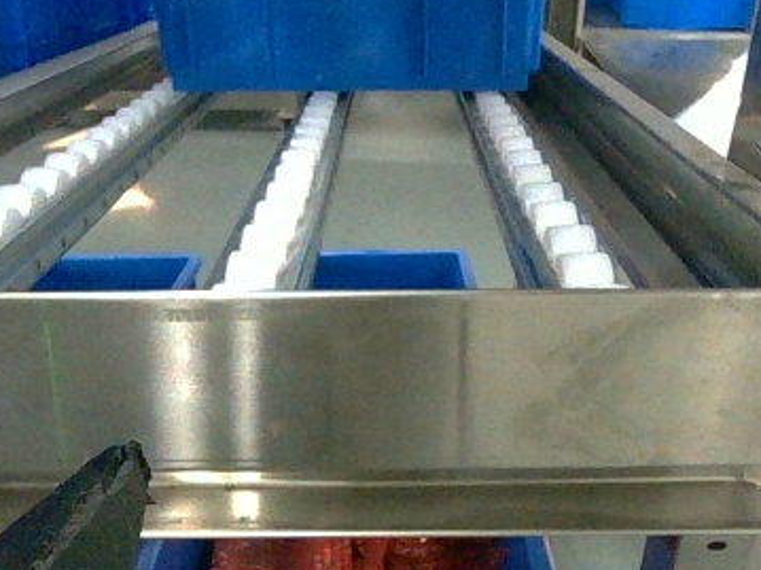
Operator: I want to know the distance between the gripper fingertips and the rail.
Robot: approximately 0.183 m
